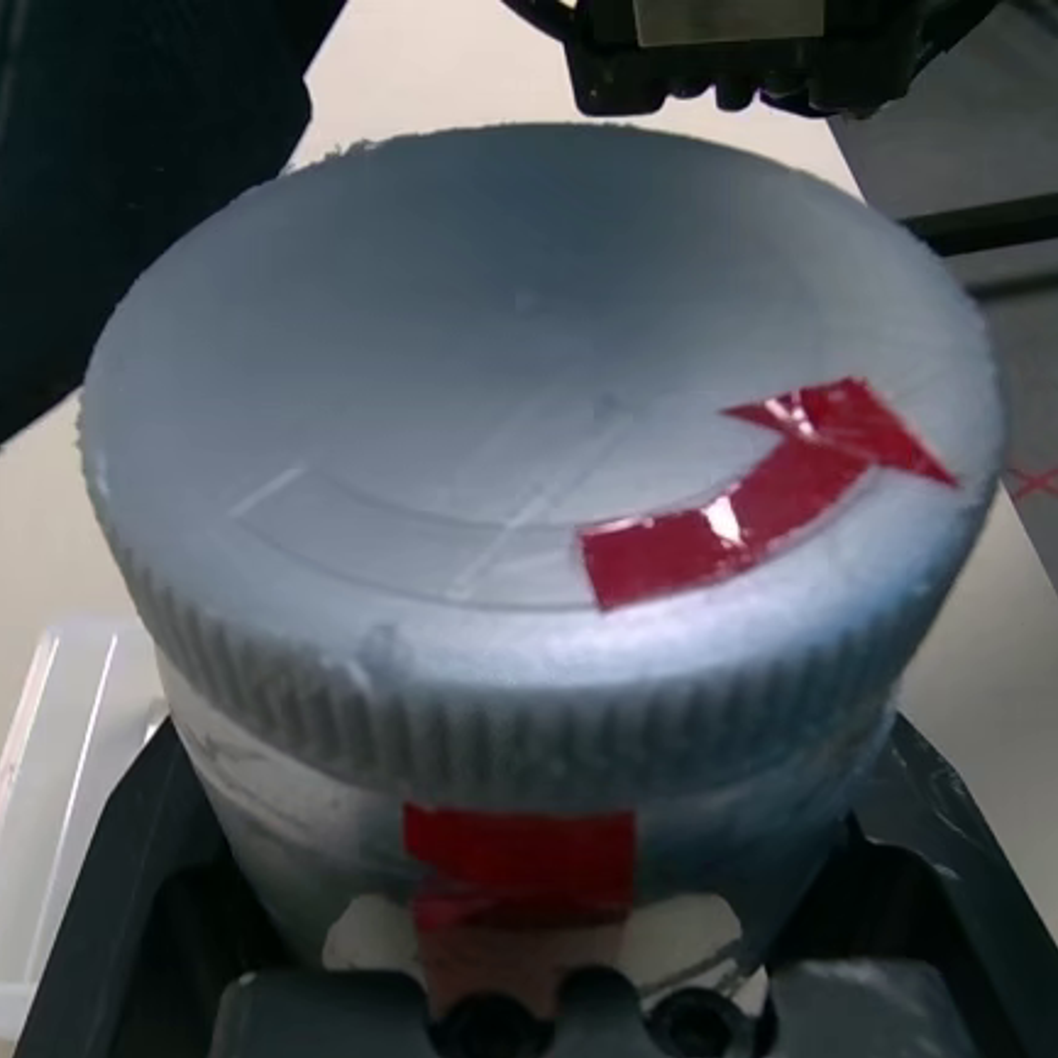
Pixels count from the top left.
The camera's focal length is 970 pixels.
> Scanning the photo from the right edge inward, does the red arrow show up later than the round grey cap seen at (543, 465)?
No.
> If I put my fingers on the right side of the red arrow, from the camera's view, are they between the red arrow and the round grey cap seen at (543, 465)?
No.
